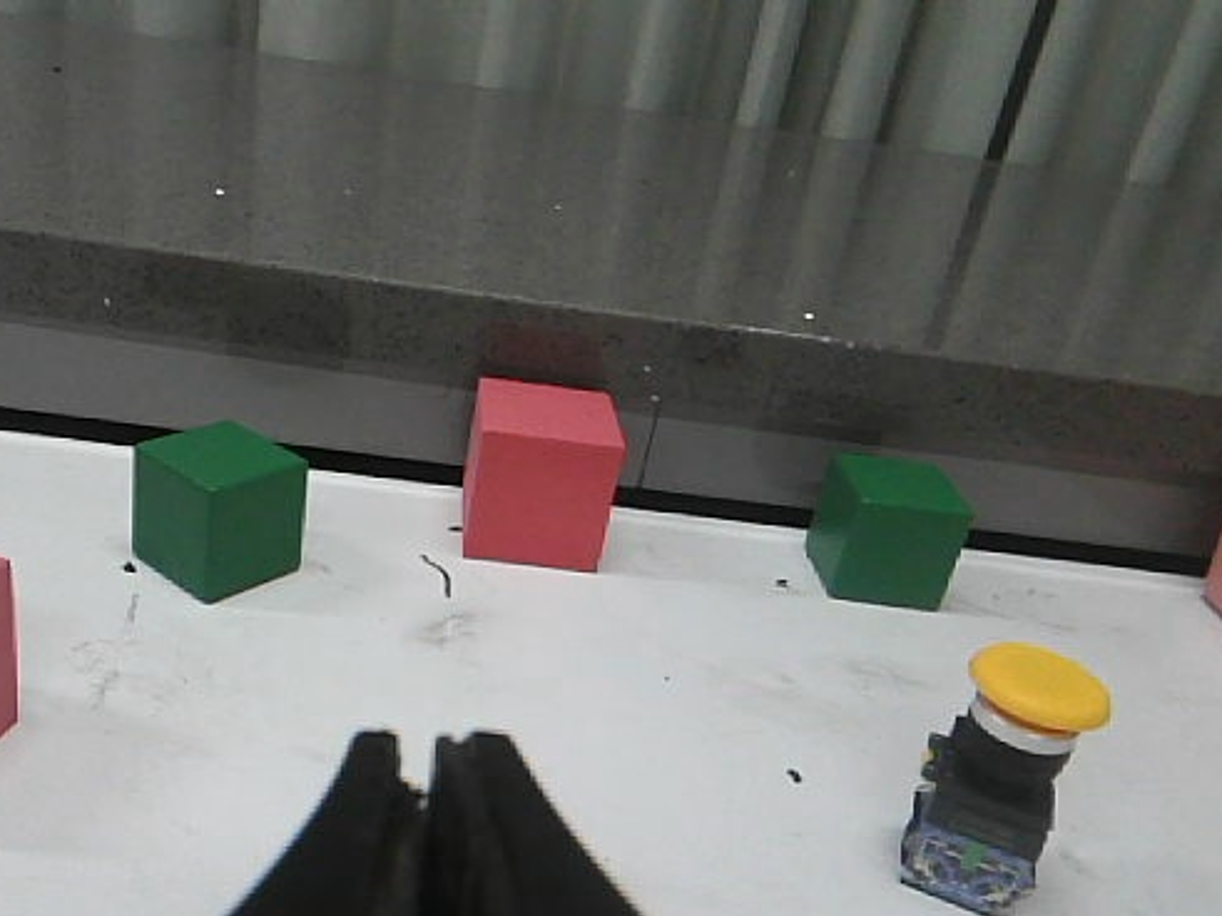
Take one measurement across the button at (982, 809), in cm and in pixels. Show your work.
Real size: about 8.1 cm
Edge pixels: (943, 898), (1053, 653)
Apparent size = sqrt((1053 - 943)^2 + (898 - 653)^2) = 269 px
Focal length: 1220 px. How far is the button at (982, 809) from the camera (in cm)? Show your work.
Depth = focal length * real size / apparent size = 1220 * 8.1 / 269 = 36.7 cm
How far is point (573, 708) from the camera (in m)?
0.436
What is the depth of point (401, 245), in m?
0.591
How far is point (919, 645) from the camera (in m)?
0.508
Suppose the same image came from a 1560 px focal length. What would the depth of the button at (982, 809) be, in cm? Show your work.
Depth = focal length * real size / apparent size = 1560 * 8.1 / 269 = 47.0 cm
